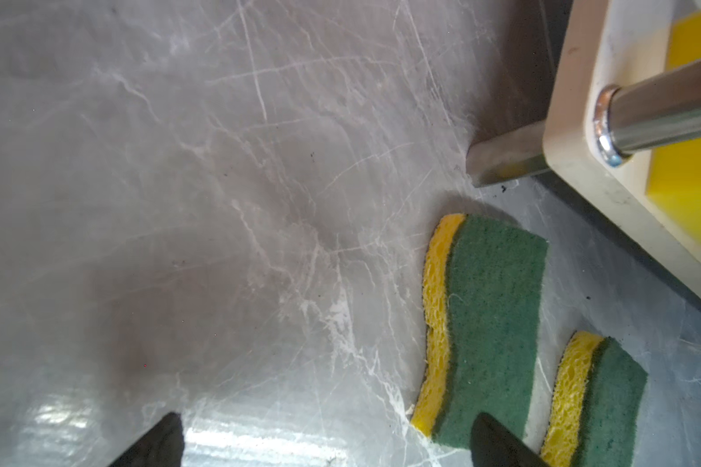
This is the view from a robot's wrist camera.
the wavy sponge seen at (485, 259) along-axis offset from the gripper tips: 7.8 cm
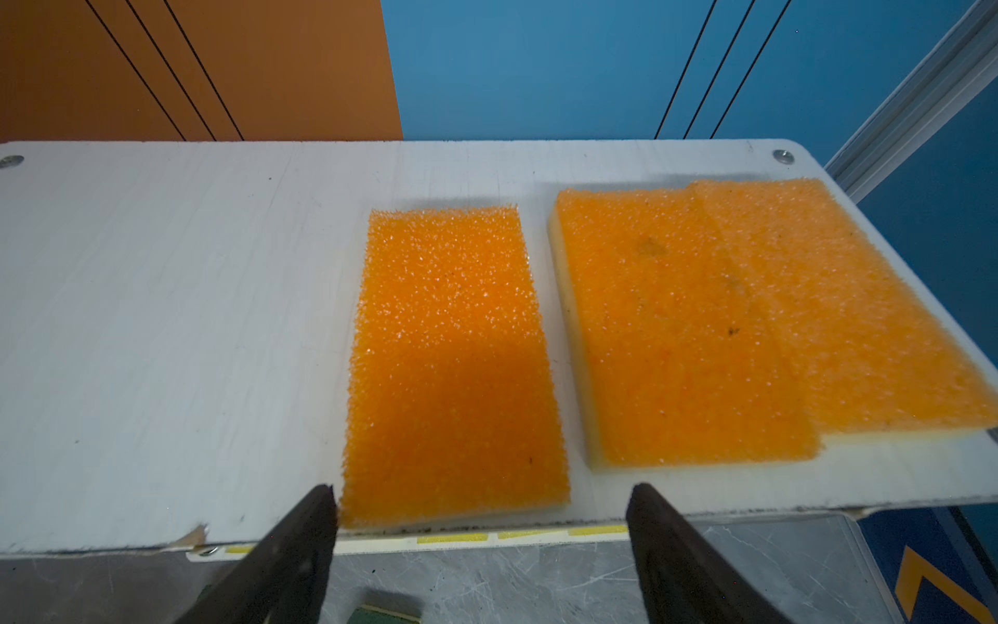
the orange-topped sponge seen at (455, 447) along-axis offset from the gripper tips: 1.5 cm
